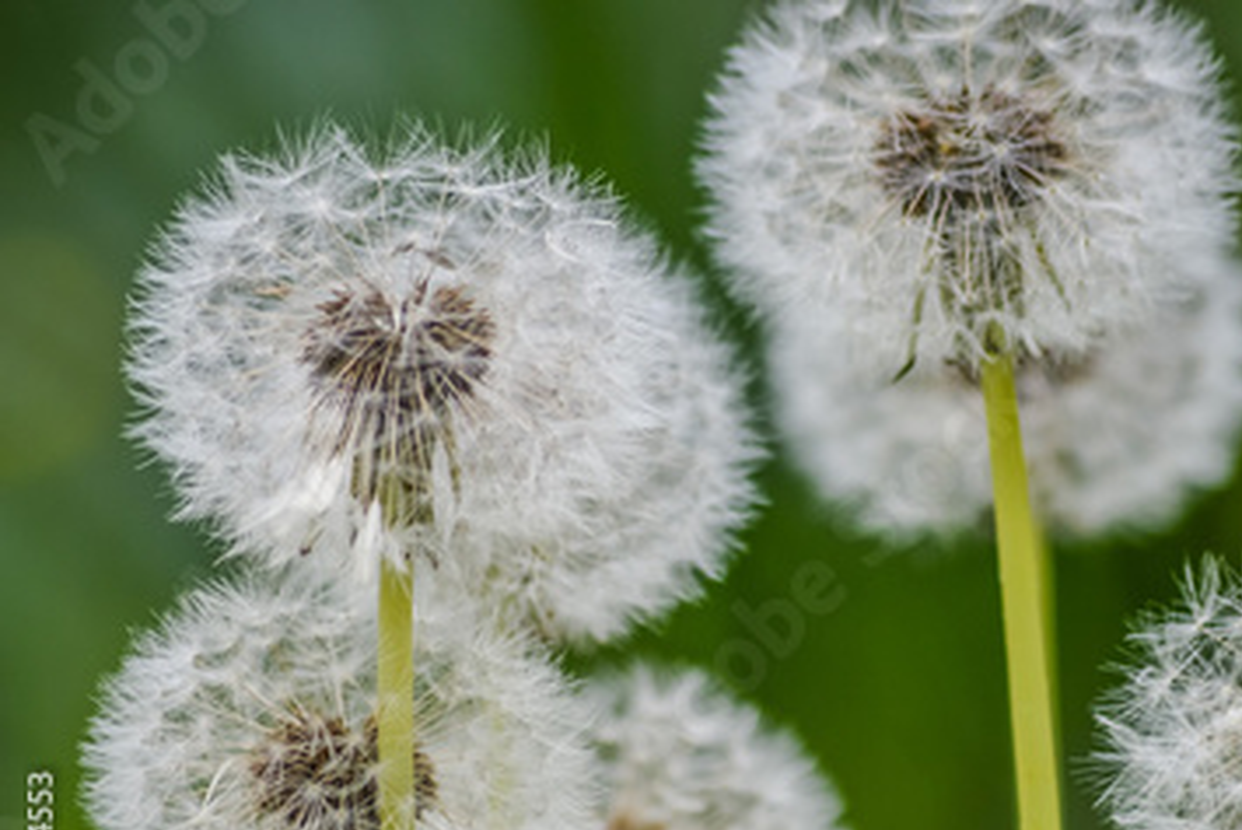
### Can you estimate how wide the dark brown seed center at column 397, row 379 actually is?
1.5 cm

### How long would a straight line from the dark brown seed center at column 397, row 379 to the cluster of seed head at column 302, row 789 be?
3.6 cm

### What depth does the camera see the dark brown seed center at column 397, row 379 at?
26.1 cm

